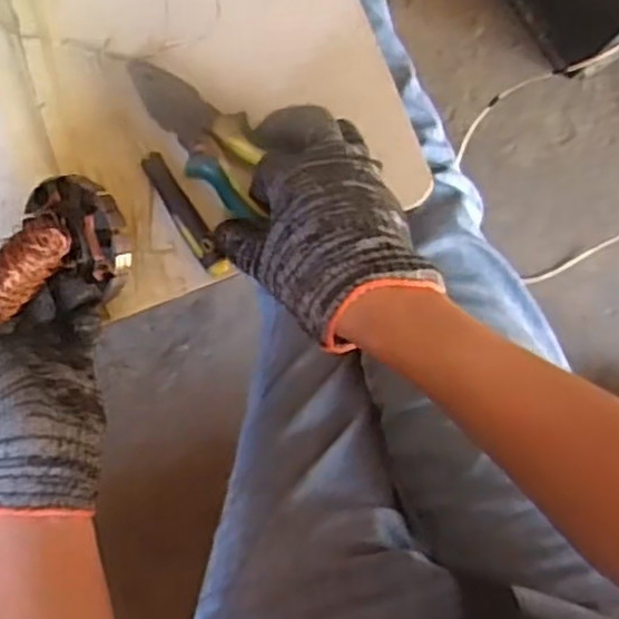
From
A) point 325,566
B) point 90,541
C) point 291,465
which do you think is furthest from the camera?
point 291,465

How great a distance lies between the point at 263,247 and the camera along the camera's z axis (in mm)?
436

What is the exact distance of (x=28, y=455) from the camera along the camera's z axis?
1.233ft

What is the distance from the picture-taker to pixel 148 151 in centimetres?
48.1

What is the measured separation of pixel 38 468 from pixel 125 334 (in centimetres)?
51.1

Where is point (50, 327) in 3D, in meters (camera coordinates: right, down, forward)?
(-0.152, 0.011, 0.444)

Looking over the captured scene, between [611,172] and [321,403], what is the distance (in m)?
0.567

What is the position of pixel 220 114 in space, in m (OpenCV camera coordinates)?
(-0.056, -0.120, 0.479)

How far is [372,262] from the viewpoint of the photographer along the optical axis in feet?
1.302

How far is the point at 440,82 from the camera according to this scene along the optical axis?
3.174 ft

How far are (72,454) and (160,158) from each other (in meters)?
0.193

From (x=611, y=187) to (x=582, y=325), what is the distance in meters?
0.175

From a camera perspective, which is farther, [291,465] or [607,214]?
[607,214]

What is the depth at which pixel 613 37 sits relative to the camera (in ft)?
2.751

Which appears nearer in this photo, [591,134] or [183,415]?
[183,415]

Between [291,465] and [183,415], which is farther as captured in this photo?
[183,415]

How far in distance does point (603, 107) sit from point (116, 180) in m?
0.708

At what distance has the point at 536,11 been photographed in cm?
92.6

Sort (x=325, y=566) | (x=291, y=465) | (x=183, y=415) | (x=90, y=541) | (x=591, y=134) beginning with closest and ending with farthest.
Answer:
(x=90, y=541) → (x=325, y=566) → (x=291, y=465) → (x=183, y=415) → (x=591, y=134)

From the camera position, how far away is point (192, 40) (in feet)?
1.578

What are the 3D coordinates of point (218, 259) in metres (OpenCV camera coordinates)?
(-0.056, -0.030, 0.469)

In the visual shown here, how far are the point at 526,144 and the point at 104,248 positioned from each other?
666 mm

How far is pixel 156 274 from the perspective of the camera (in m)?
0.482
